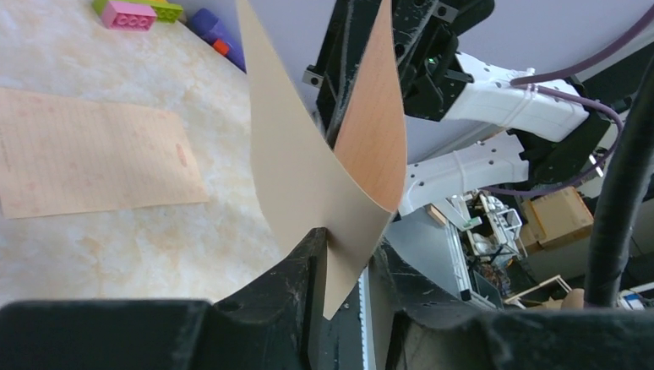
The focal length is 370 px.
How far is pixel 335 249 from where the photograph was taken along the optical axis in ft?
0.478

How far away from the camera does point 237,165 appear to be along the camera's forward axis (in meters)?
0.563

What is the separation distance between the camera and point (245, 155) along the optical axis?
0.590 m

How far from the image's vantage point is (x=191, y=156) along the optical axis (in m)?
0.507

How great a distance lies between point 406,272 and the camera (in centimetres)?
9.5

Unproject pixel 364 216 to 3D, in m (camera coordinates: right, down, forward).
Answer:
(0.013, 0.011, 0.125)

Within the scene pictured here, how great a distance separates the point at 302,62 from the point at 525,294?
3281 millimetres

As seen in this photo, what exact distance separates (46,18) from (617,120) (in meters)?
0.684

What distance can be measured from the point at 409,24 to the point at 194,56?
48.7cm

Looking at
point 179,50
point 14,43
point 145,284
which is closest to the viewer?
point 145,284

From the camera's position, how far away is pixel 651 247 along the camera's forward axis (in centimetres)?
368.4

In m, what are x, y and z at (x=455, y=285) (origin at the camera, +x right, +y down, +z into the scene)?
(0.333, 0.260, 0.919)

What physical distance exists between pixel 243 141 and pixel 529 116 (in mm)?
417

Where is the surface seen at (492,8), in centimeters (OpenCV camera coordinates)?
(14.3, -15.3, 31.0)

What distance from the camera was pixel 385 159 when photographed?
0.122 meters

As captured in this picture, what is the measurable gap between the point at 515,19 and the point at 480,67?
0.365 m

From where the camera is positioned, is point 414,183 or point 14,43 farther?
point 414,183

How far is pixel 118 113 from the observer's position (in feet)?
1.501

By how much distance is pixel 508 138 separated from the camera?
504 mm

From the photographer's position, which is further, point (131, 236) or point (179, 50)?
point (179, 50)

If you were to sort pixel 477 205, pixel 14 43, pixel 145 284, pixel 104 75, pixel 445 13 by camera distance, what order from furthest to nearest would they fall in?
1. pixel 477 205
2. pixel 104 75
3. pixel 14 43
4. pixel 145 284
5. pixel 445 13

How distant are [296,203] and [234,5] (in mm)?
635

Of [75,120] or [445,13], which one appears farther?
[75,120]
